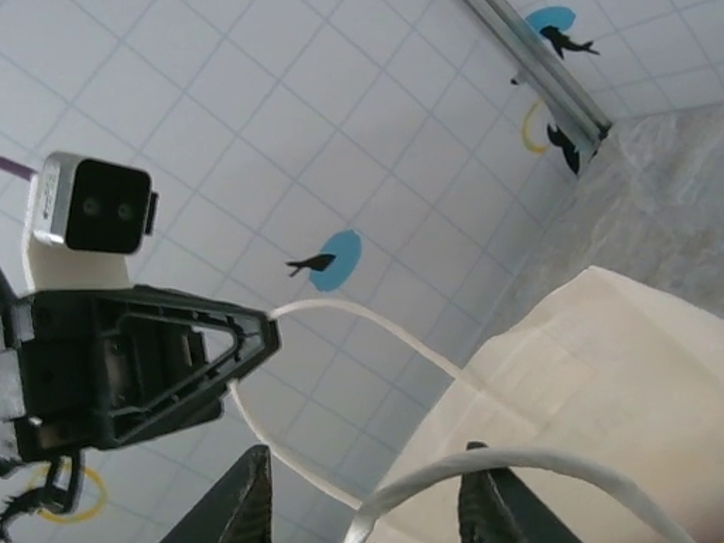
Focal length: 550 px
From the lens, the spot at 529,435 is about 0.264 metres away.
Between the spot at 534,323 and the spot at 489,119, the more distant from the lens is the spot at 489,119.
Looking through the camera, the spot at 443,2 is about 0.694 metres away.
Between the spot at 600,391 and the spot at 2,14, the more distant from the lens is the spot at 2,14.
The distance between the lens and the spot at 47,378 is 0.214 metres.
